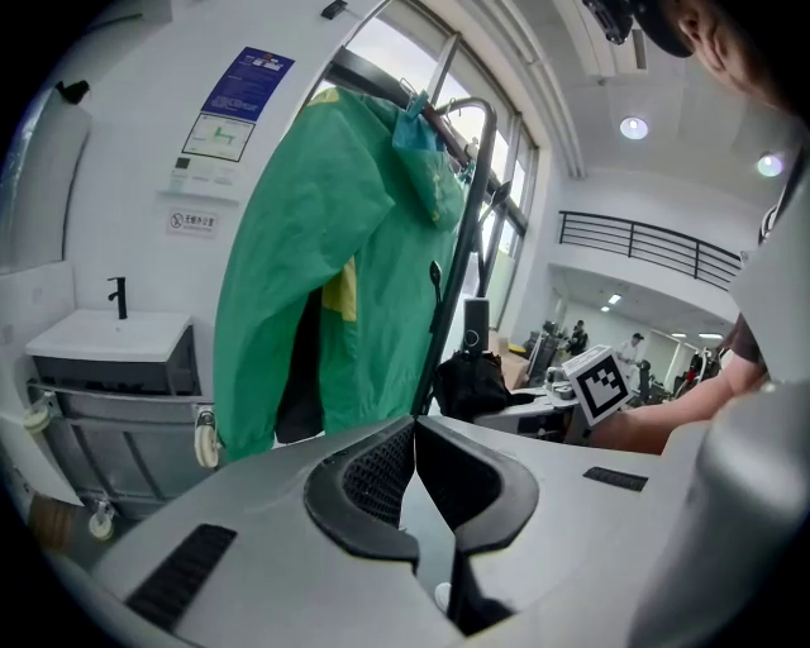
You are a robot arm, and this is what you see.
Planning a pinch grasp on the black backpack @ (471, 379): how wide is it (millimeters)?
96 mm.
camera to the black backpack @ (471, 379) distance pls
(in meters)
0.231 m.
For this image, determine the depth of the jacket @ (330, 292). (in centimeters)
25.1 cm.
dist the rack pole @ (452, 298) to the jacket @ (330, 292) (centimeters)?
17.6 cm.
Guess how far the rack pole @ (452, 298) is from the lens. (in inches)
11.1 in.
